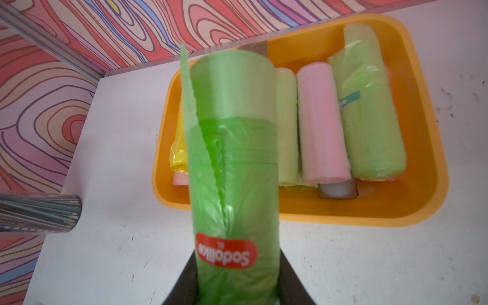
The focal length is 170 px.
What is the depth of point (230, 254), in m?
0.067
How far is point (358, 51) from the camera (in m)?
0.196
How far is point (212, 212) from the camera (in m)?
0.070
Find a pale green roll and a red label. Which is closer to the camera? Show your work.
Pale green roll: at (287, 100), depth ~ 21.0 cm
Red label: at (226, 253), depth ~ 6.7 cm
Depths: 6.7 < 21.0
Closer to the camera: red label
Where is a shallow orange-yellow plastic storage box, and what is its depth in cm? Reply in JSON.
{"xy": [400, 202], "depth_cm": 18.7}
